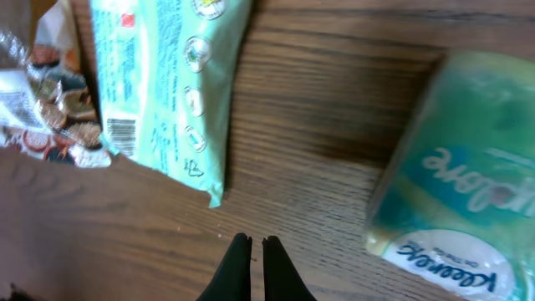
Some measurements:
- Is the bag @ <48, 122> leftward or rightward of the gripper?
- Left.
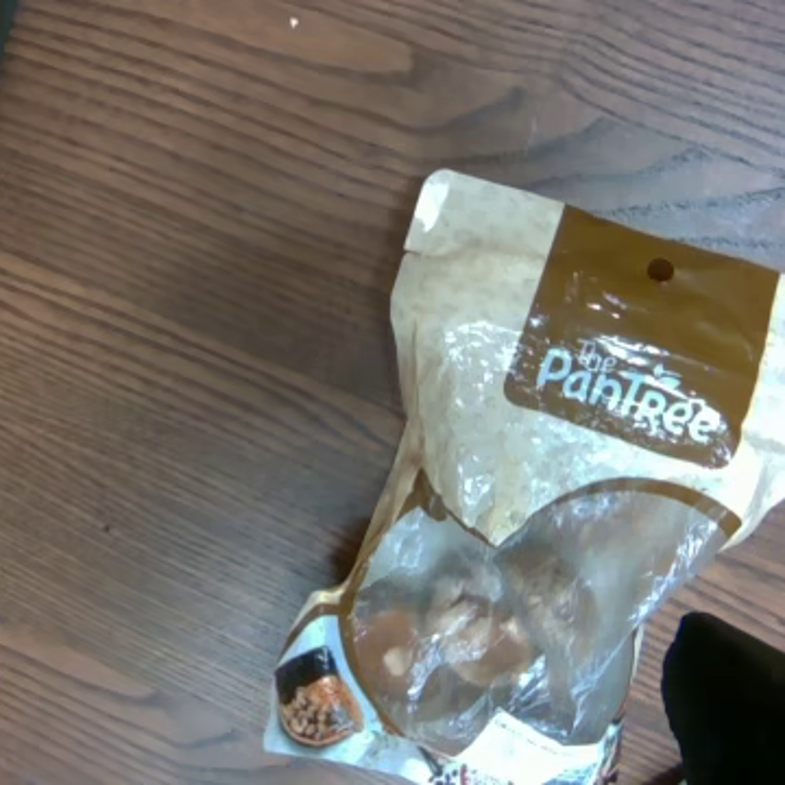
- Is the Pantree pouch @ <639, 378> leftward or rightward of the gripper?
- Right.
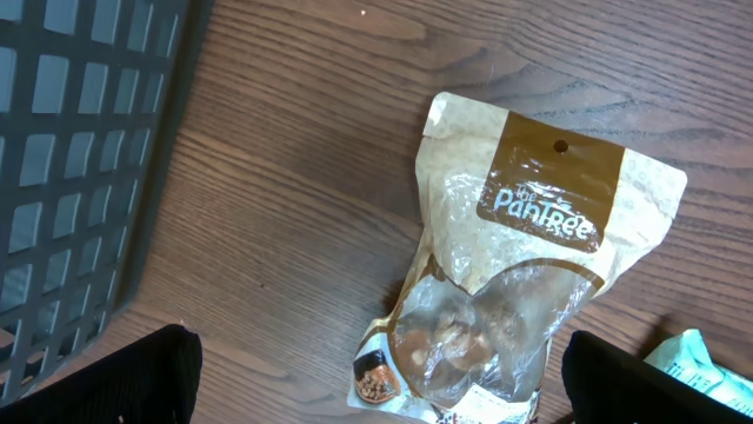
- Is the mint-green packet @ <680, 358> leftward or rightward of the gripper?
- Right.
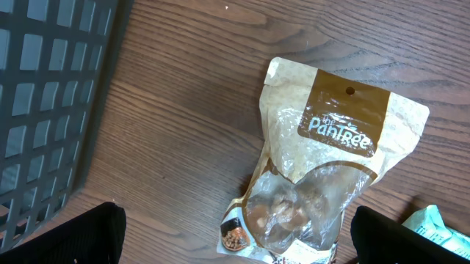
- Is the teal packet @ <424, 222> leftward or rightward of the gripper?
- Right.
